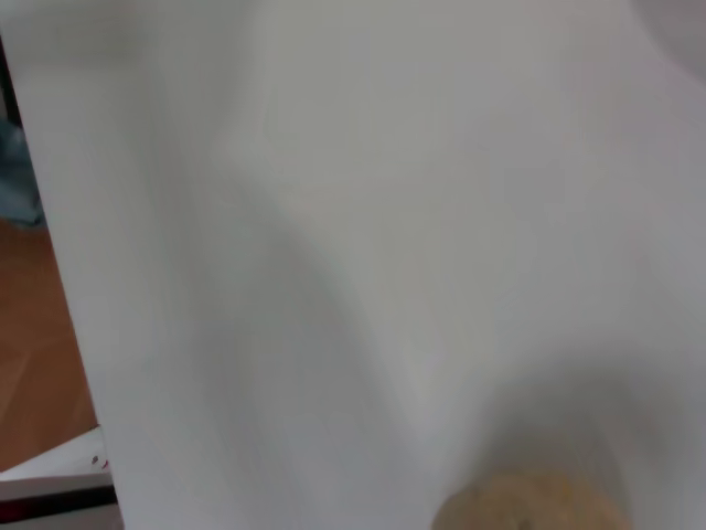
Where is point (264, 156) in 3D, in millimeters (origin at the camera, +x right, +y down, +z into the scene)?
(-41, -47, 286)

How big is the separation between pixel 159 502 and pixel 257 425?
0.169 feet

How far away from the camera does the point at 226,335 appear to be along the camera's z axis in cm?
27.7

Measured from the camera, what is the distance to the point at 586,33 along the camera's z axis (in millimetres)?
256

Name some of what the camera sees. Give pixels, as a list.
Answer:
- brown floor [33, 353]

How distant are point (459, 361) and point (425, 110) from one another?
0.10 m

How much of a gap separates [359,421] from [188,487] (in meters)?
0.08

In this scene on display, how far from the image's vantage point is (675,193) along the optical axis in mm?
234

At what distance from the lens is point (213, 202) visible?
0.29 meters

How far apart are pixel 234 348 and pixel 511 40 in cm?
16.6

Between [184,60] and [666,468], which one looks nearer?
[666,468]

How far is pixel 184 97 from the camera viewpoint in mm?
304

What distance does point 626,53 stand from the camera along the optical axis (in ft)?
0.82

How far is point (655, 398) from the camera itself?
22.5 cm

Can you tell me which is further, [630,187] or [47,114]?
[47,114]

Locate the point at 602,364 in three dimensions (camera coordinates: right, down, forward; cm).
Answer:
(8.3, 3.4, 23.1)

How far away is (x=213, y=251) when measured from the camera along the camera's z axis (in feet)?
0.94
